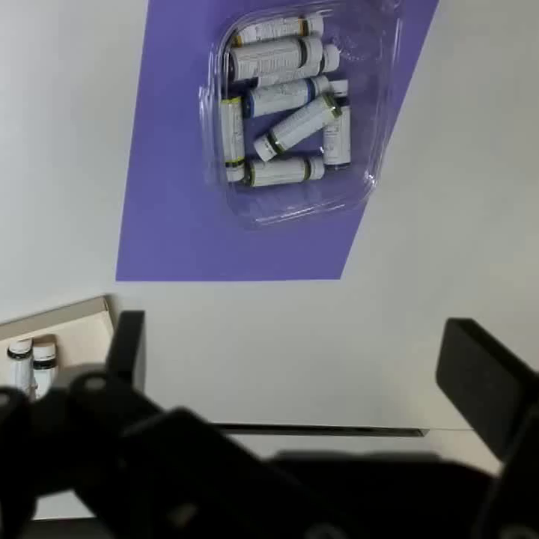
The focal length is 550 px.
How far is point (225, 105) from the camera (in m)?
0.458
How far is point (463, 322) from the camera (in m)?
0.150
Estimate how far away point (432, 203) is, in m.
0.600
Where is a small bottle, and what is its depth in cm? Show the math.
Location: (305, 122)
Endpoints: (257, 153), (335, 102)
Apparent size = √((335 - 257)² + (153 - 102)²) = 93 px
Physical size ≈ 8.0 cm
Depth = focal length × physical size / apparent size = 550 × 8.0 / 93 = 47.3 cm
